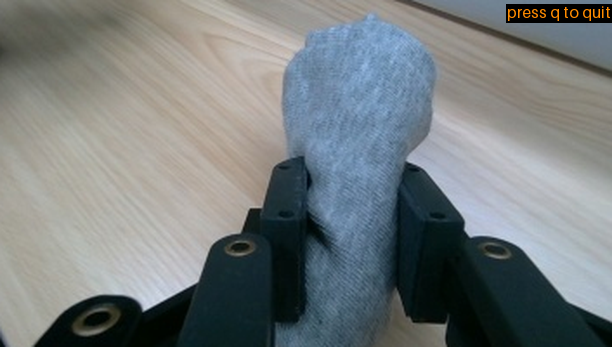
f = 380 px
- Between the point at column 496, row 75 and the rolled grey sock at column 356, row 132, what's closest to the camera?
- Closer: the rolled grey sock at column 356, row 132
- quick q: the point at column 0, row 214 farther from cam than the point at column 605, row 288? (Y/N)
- Y.
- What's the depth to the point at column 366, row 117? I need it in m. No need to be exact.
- The camera is 0.08 meters from the point at column 366, row 117.
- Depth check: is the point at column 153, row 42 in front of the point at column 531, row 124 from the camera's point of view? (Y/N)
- N.
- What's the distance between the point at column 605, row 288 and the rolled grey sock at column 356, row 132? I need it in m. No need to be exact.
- Just about 0.09 meters.
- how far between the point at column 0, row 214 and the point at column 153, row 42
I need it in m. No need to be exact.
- My estimate is 0.10 meters.
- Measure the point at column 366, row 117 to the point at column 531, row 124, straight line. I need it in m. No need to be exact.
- Estimated: 0.09 meters.
